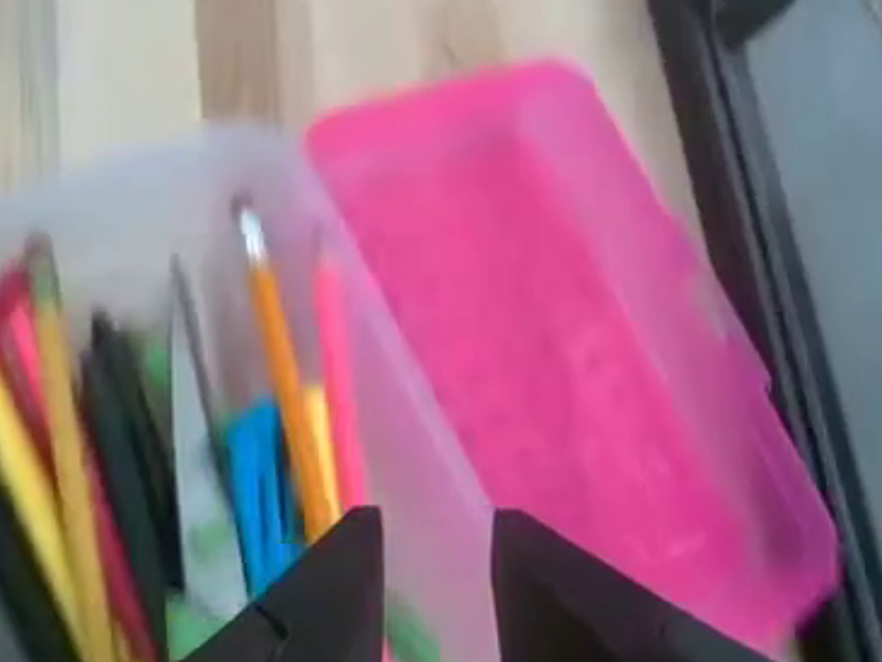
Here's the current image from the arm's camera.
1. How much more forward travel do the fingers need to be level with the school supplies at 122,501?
It's 7.2 centimetres.
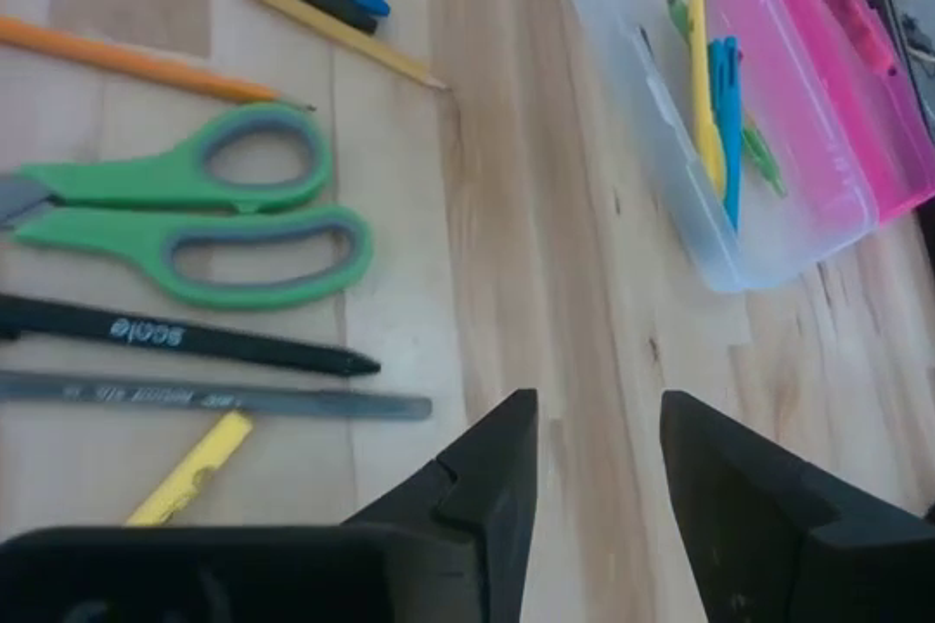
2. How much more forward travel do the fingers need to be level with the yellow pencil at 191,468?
It's 4.7 centimetres.
